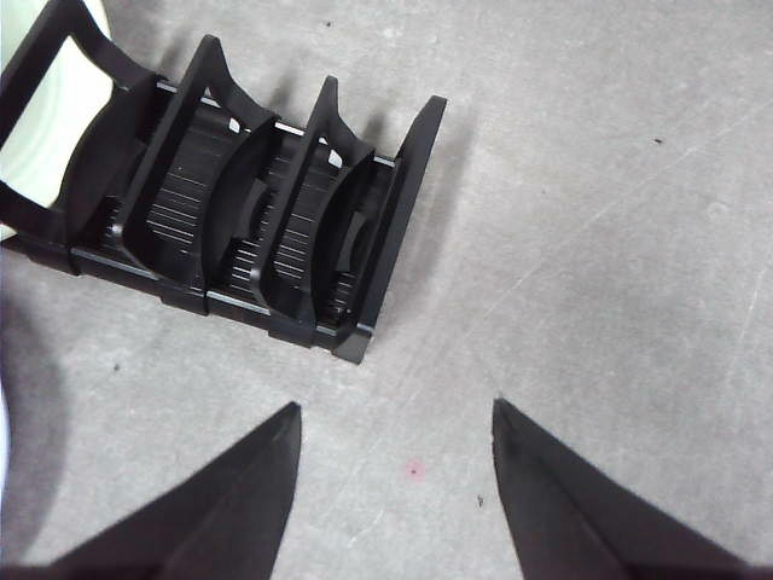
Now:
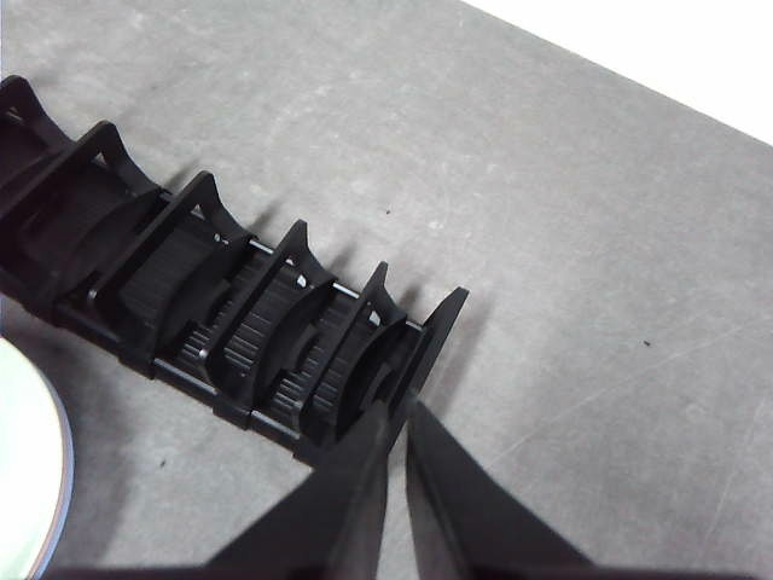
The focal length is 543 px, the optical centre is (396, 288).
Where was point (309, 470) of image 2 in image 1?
[291, 347]
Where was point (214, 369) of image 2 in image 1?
[139, 248]
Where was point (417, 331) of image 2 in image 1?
[389, 168]
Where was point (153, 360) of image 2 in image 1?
[70, 251]
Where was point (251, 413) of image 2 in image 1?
[206, 295]
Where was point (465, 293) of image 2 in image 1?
[442, 103]
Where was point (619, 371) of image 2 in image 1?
[629, 178]
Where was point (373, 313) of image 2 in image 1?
[332, 154]
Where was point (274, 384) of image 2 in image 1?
[227, 257]
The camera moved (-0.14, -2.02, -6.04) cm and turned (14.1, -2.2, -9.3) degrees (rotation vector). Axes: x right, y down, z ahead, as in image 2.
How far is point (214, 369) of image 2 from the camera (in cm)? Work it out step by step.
Match in image 1: (139, 248)
Lens distortion: small
Without the rotation = (139, 248) rotated by (-14.1, 2.2, 9.3) degrees = (162, 342)
Shift in x = 162 - 214 = -52 px
Pixels from centre = 162 - 396 = -234 px
Depth = (focal length * move right - pixels from centre * move ahead) / shift = (543 * (-0.14) - (-234) * (-6.04)) / (-52) = (-76.02 - 1413.36) / (-52) = -1489.38 / (-52) = 28.6 cm
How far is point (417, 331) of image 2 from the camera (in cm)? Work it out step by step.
Match in image 1: (389, 168)
Lens distortion: small
Without the rotation = (389, 168) rotated by (-14.1, 2.2, 9.3) degrees = (418, 305)
Shift in y = 305 - 331 = -26 px
Pixels from centre = 305 - 288 = 17 px
Depth = (focal length * move down - pixels from centre * move ahead) / shift = (543 * (-2.02) - 17 * (-6.04)) / (-26) = (-1096.86 - (-102.68)) / (-26) = -994.18 / (-26) = 38.2 cm
